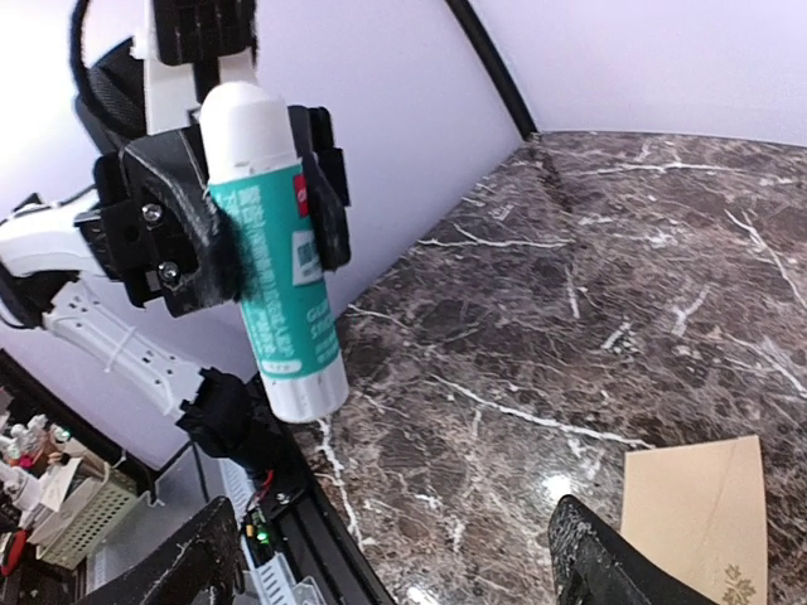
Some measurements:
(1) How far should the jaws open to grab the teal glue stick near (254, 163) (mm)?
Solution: About 18 millimetres.
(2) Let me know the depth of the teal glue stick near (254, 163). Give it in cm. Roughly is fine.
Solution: About 9 centimetres.
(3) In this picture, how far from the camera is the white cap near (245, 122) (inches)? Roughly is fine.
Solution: About 3 inches.
